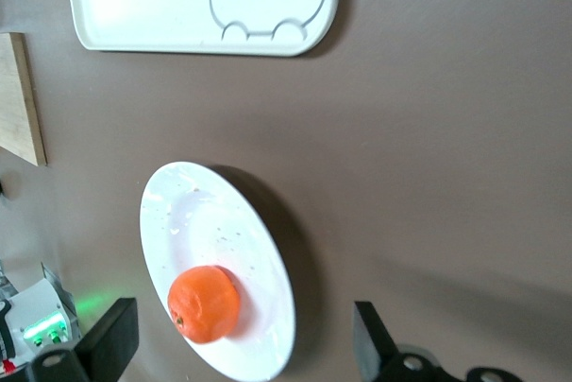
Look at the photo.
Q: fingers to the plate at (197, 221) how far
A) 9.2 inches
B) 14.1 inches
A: A
